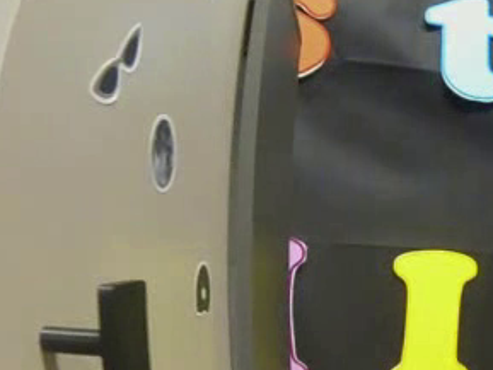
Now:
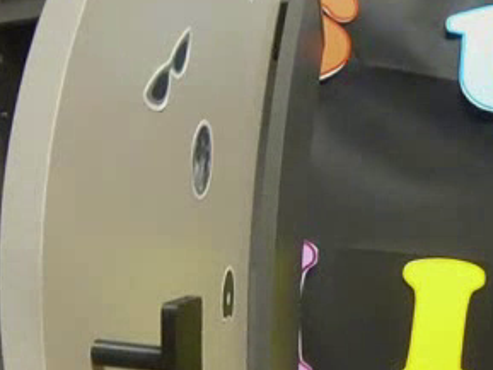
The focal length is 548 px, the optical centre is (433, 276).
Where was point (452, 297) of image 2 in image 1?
[445, 289]
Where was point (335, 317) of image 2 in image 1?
[327, 314]
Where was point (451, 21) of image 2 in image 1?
[430, 13]
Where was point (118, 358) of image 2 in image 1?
[65, 344]
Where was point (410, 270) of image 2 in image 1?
[400, 263]
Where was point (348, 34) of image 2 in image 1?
[327, 31]
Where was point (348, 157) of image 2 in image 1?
[333, 152]
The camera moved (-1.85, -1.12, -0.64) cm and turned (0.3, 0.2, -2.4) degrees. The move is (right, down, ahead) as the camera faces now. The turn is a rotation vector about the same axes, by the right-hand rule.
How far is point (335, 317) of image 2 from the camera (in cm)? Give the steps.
Same point in image 1: (327, 314)
Lens distortion: too large to triangulate
Depth ≈ 91.7 cm
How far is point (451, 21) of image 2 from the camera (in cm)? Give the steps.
Same point in image 1: (430, 13)
Lens distortion: too large to triangulate
Depth ≈ 91.2 cm
